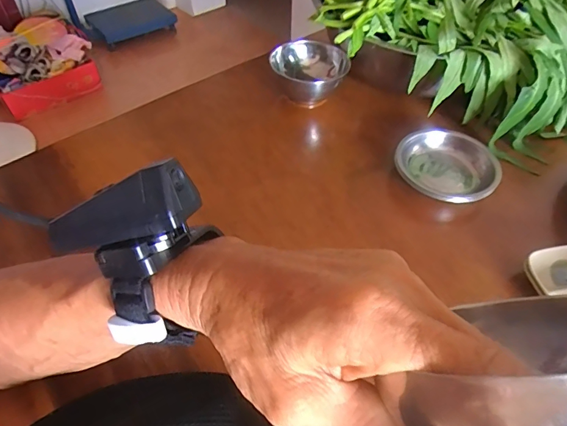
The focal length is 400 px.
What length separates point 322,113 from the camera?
0.578 meters

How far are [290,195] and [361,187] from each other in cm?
8.4

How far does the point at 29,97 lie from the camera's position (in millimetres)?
1523

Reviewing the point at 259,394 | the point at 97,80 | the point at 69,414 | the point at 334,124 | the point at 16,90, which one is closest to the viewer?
the point at 259,394

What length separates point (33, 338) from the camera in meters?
0.245

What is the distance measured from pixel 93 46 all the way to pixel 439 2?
162.1 cm

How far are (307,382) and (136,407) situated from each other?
17.8cm

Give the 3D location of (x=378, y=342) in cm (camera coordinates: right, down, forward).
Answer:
(3.3, 4.5, 13.9)

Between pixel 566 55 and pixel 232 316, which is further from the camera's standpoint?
pixel 566 55

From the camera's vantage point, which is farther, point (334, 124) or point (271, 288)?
point (334, 124)

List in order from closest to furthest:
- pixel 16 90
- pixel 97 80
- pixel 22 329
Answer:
pixel 22 329 → pixel 16 90 → pixel 97 80

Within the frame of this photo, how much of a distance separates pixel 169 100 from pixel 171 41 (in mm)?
1606

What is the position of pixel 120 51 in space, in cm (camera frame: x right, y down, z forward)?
(-75.7, -74.8, 185.3)

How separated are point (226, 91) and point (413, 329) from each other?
0.511 meters

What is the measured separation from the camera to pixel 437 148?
47.8 cm

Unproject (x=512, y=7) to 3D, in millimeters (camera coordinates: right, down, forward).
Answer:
(266, -239, 465)

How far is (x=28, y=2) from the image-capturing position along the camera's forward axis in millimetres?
1768

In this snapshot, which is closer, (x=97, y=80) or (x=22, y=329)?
(x=22, y=329)

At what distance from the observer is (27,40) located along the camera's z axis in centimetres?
149.5

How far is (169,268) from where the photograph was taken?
196 mm

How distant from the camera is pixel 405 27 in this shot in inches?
19.76

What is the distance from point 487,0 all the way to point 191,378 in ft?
1.693

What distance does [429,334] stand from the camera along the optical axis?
0.447 ft
